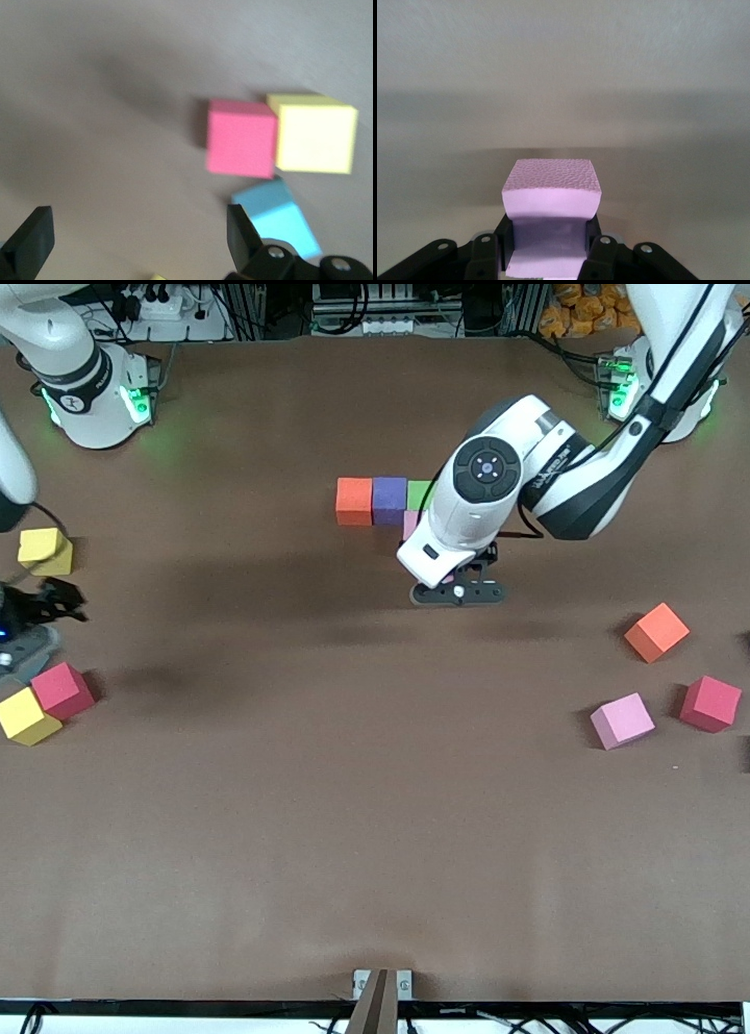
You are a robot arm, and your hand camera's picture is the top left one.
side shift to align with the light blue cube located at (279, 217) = right: 5.0 inches
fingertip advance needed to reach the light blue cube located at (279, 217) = 4.4 inches
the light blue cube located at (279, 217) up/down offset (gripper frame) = down: 2.6 inches
